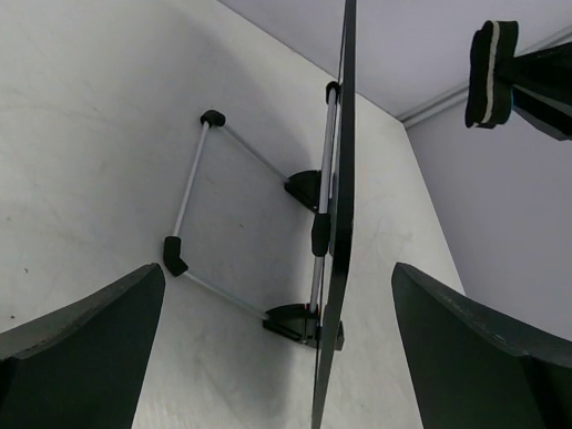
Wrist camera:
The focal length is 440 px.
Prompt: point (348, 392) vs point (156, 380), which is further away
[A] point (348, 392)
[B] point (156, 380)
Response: A

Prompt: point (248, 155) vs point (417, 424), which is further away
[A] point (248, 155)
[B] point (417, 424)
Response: B

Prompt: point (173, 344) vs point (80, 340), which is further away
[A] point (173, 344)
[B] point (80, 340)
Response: A

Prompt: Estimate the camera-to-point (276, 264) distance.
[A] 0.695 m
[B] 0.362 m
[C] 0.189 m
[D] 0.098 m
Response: B

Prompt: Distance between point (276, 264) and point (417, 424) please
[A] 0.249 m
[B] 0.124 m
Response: A

